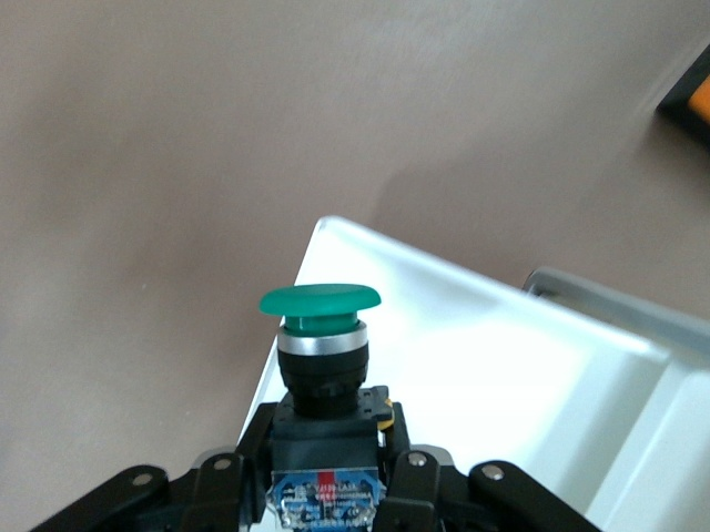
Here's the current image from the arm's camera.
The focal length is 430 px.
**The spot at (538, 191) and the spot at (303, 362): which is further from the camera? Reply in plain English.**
I'd go with the spot at (538, 191).

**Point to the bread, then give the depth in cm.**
I can't see the bread here.

